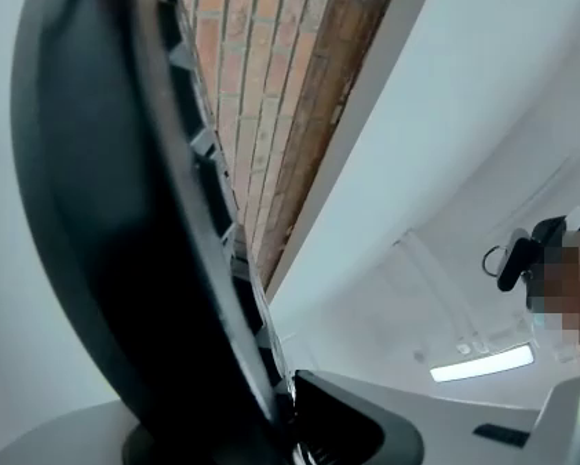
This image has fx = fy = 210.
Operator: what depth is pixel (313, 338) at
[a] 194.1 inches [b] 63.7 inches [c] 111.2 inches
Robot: c
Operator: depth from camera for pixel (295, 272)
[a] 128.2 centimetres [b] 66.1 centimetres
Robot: a
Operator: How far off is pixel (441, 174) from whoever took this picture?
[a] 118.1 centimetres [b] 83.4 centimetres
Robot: a
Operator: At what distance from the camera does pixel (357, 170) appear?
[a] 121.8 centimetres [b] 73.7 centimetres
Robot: b
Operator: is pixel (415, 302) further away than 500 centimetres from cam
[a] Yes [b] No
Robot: b
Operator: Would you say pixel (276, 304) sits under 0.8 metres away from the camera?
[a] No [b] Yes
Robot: a
